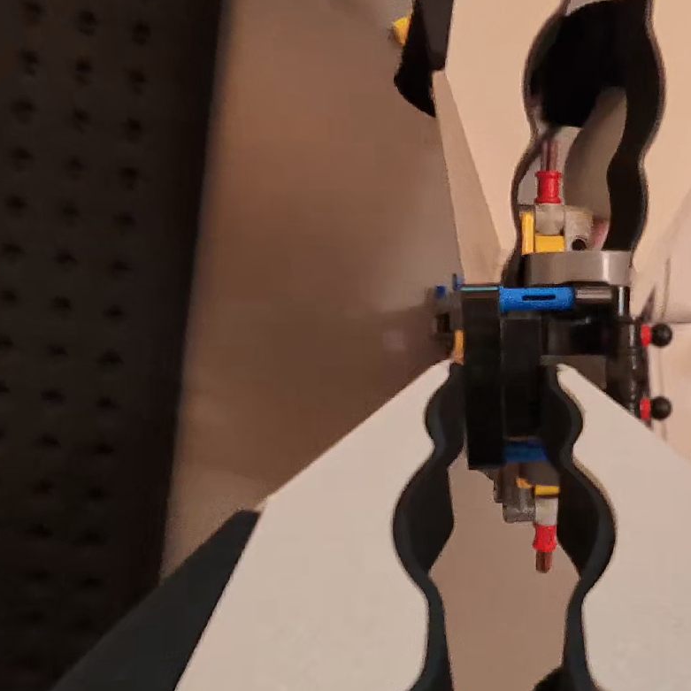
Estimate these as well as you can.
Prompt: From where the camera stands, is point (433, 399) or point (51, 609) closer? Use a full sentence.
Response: Of point (51, 609) and point (433, 399), the one nearer the lens is point (433, 399).

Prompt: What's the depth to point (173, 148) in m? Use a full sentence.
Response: In this image, the depth of point (173, 148) is roughly 0.377 m.

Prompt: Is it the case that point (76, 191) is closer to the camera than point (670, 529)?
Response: no

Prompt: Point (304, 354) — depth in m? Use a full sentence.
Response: The distance from the camera to point (304, 354) is 0.383 m.

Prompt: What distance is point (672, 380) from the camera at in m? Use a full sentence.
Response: Point (672, 380) lies at roughly 0.354 m from the camera.

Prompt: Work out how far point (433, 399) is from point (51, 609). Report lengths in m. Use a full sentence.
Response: Taking depth into account, point (433, 399) and point (51, 609) are 0.316 m apart.

